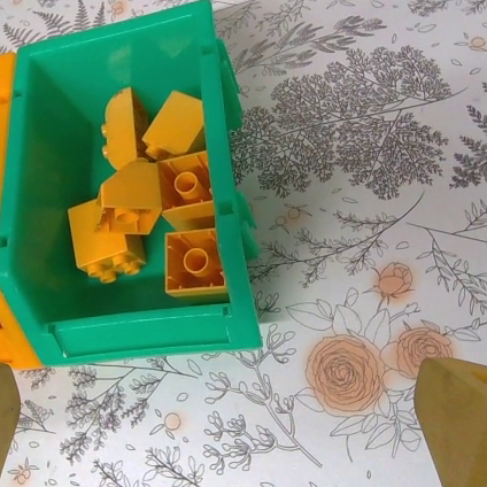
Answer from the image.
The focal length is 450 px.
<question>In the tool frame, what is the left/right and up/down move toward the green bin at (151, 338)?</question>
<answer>left: 0.031 m; down: 0.083 m</answer>
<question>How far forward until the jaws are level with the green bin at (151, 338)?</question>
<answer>0.110 m</answer>
